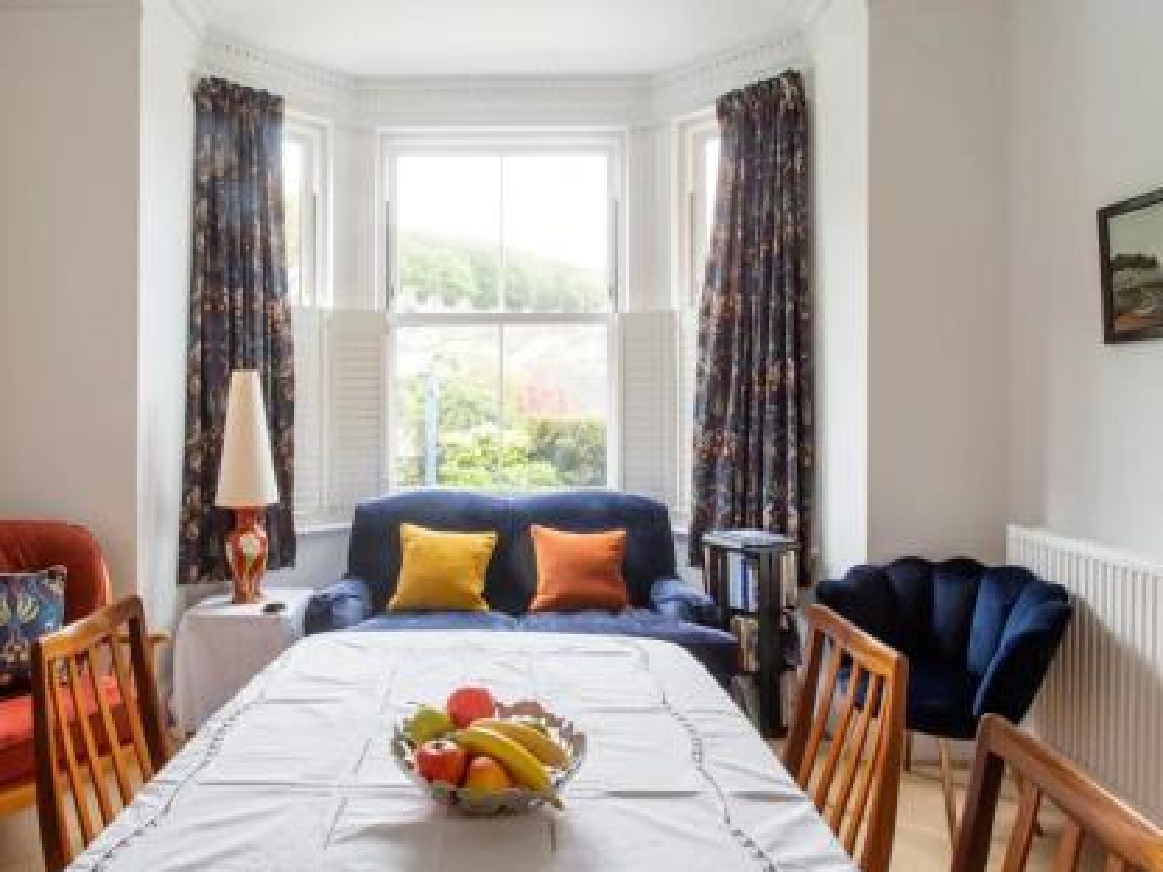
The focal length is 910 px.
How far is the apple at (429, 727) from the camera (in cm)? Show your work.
Opposite edges: (404, 725), (454, 725)
Physical size ≈ 7.2 cm
Apparent size = 454 - 404 = 50 px
Depth = focal length × physical size / apparent size = 910 × 7.2 / 50 = 131.0 cm
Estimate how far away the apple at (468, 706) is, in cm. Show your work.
Opposite edges: (447, 712), (493, 696)
Physical size ≈ 7.3 cm
Apparent size = √((493 - 447)² + (712 - 696)²) = 49 px
Depth = focal length × physical size / apparent size = 910 × 7.3 / 49 = 135.6 cm
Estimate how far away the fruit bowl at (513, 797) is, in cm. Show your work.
Opposite edges: (393, 756), (588, 748)
Physical size ≈ 25.6 cm
Apparent size = √((588 - 393)² + (756 - 748)²) = 195 px
Depth = focal length × physical size / apparent size = 910 × 25.6 / 195 = 119.5 cm
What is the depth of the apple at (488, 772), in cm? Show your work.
Opposite edges: (462, 784), (514, 784)
Physical size ≈ 6.5 cm
Apparent size = 514 - 462 = 52 px
Depth = focal length × physical size / apparent size = 910 × 6.5 / 52 = 113.8 cm
